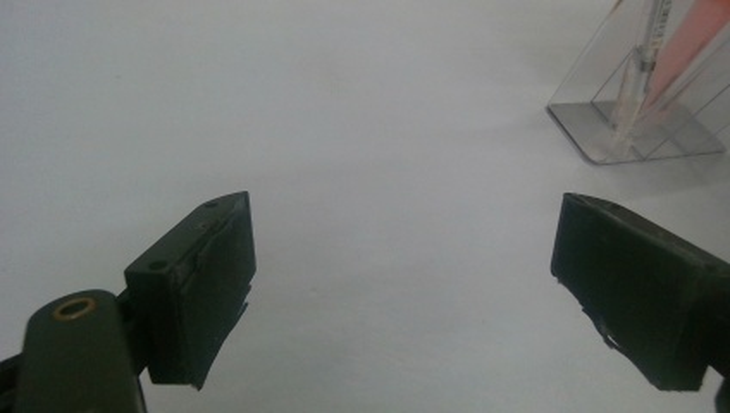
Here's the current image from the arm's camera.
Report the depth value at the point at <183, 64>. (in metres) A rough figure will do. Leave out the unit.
0.22
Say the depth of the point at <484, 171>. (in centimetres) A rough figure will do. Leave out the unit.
21
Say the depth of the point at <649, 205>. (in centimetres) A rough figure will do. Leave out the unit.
22
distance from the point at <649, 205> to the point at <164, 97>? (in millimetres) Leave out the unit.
286
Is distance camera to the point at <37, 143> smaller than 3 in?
No
